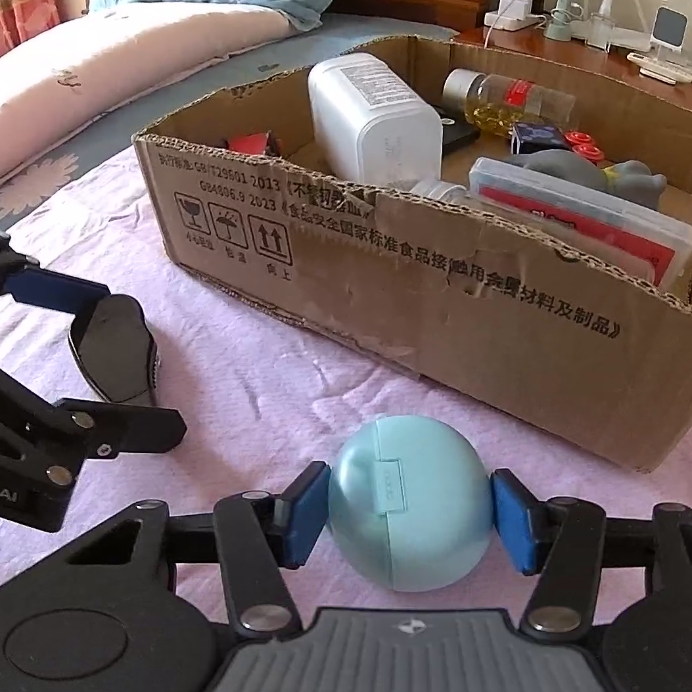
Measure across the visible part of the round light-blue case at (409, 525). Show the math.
True size ≈ 4.8 cm
Endpoints: (407, 592), (415, 415)
Apparent size = √((415 - 407)² + (592 - 415)²) = 177 px
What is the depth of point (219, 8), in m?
0.68
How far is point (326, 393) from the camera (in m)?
0.19
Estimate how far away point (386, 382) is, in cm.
19.3
